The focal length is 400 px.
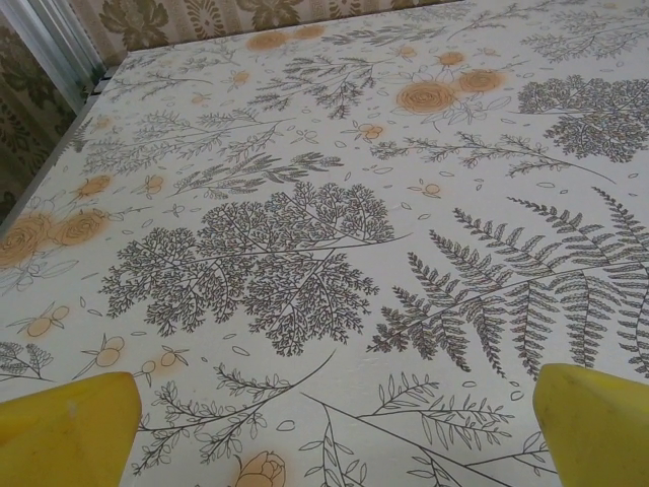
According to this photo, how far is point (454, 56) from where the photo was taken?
307mm

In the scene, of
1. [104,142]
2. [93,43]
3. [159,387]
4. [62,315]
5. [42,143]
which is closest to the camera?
[159,387]

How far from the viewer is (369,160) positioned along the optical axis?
9.56 inches

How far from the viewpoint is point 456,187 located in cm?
21.8

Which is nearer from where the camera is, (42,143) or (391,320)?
(391,320)

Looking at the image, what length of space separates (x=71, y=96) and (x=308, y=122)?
310mm

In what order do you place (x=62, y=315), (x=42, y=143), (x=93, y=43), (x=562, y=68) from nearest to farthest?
(x=62, y=315) < (x=562, y=68) < (x=42, y=143) < (x=93, y=43)

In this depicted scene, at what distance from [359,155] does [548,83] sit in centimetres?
14.3

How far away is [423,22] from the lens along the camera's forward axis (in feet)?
1.16

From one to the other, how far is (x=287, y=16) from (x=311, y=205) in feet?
0.91

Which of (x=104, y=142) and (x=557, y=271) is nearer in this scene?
(x=557, y=271)

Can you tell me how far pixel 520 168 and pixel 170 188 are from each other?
0.696 ft

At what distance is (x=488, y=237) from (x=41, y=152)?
16.28 inches

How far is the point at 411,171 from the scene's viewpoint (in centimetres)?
23.1

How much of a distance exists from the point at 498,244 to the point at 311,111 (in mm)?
166

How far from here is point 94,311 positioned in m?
0.20

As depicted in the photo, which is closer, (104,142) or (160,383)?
(160,383)

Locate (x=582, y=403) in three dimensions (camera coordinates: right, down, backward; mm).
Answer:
(51, 32, -78)

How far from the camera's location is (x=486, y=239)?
193 mm

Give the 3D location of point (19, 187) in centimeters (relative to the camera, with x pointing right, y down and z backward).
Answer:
(-27.9, -5.2, -35.4)

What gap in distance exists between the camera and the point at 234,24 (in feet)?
1.34

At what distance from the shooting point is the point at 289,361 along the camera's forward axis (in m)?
0.17

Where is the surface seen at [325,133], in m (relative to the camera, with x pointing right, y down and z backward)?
(-0.002, -0.075, -0.267)
